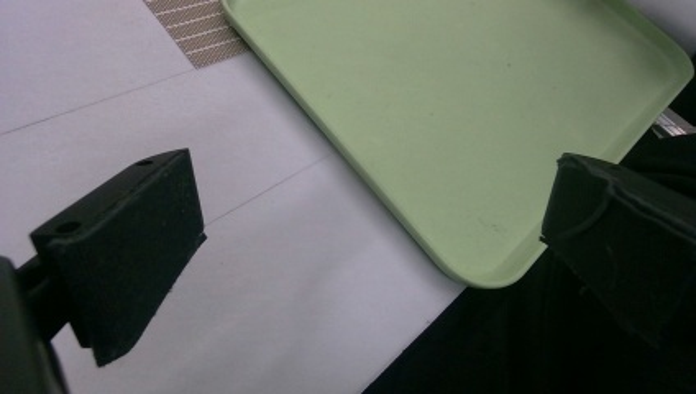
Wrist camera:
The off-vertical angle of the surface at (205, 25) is 89 degrees.
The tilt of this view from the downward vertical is 32 degrees.
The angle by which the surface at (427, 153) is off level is 1 degree.
